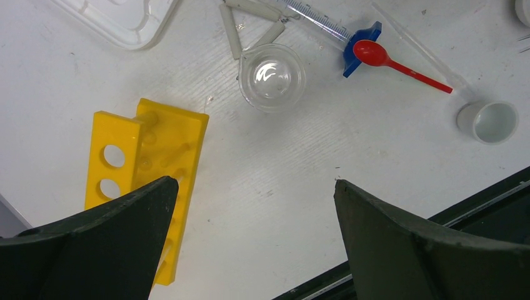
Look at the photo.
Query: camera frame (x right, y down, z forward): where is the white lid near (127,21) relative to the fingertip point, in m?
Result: (-0.137, -0.155, 0.130)
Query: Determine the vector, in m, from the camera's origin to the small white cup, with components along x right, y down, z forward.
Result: (0.241, -0.036, 0.289)
